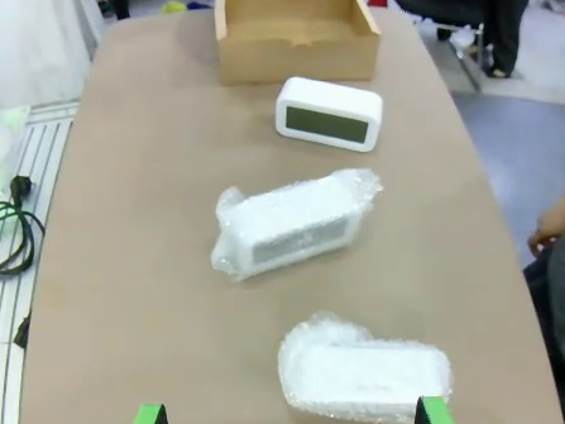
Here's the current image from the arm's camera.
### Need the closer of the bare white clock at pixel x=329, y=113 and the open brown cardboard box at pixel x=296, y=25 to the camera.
bare white clock

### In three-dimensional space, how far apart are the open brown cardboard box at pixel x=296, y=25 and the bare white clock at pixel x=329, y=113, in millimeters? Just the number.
318

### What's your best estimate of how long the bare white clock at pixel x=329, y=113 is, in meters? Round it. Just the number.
0.14

